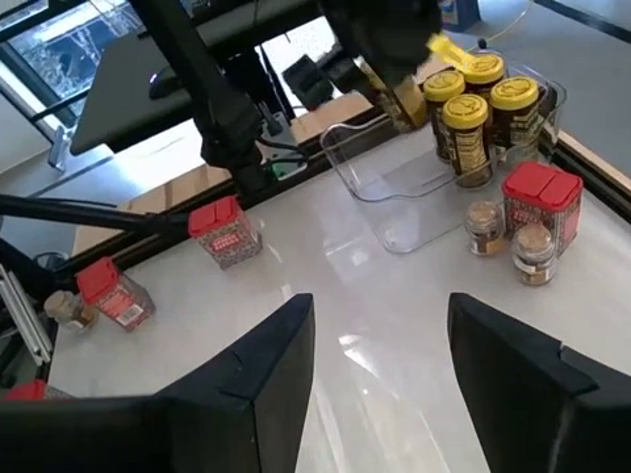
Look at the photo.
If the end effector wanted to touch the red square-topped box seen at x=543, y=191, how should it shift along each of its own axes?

177 millimetres right; 45 millimetres down; 301 millimetres forward

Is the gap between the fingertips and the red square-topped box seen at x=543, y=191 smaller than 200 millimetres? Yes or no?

no

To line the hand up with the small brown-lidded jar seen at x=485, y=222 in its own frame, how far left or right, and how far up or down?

133 millimetres right; 85 millimetres down

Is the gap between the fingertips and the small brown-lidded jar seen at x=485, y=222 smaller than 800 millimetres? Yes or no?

yes

